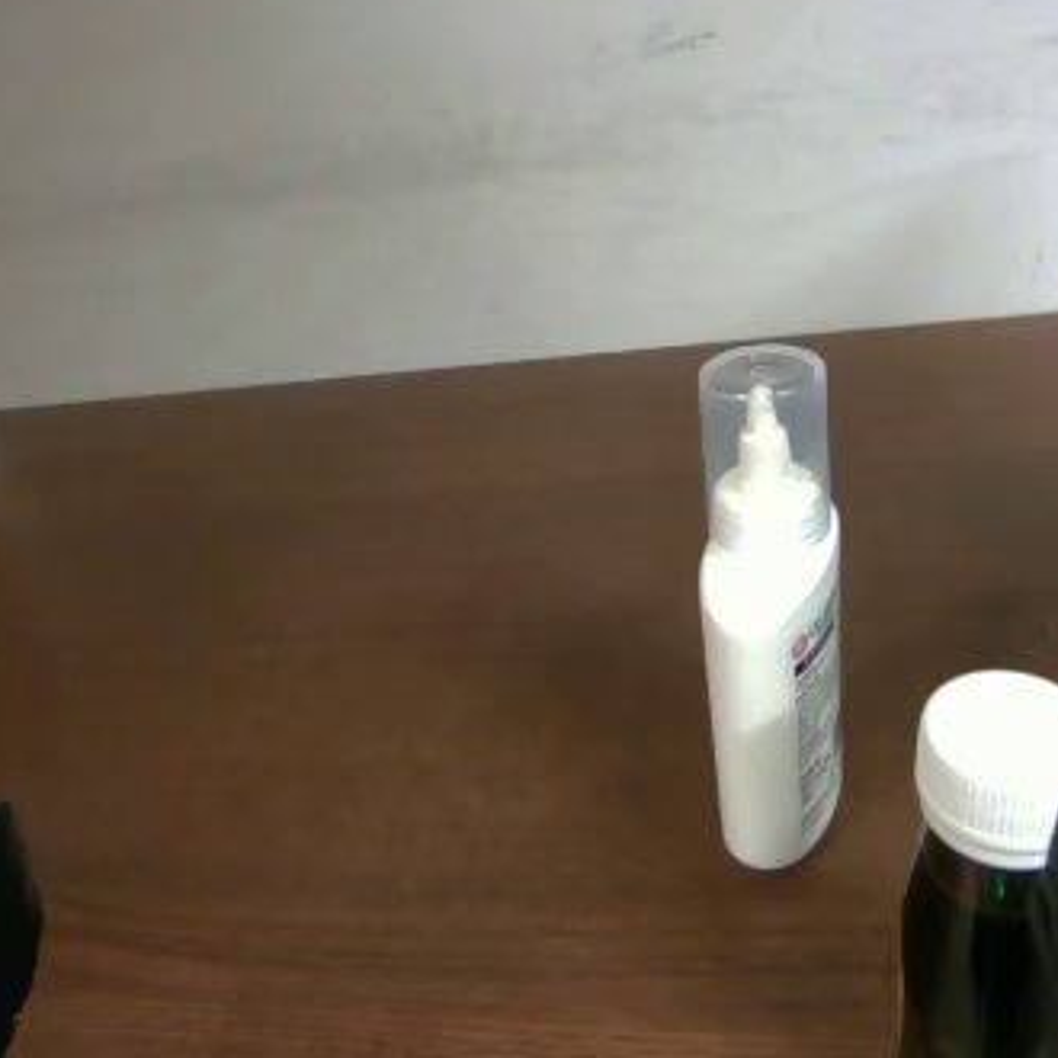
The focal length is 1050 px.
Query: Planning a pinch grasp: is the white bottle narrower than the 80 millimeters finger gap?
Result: yes
